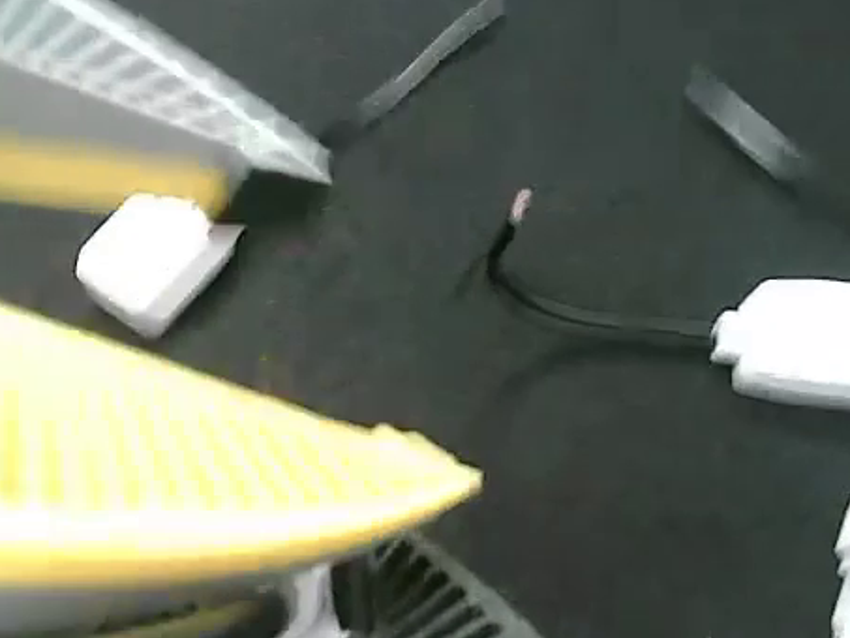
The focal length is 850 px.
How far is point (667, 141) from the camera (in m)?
0.293
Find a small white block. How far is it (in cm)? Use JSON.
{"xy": [152, 261], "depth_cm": 25.4}
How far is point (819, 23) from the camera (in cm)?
31.3
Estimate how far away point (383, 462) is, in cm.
9.0
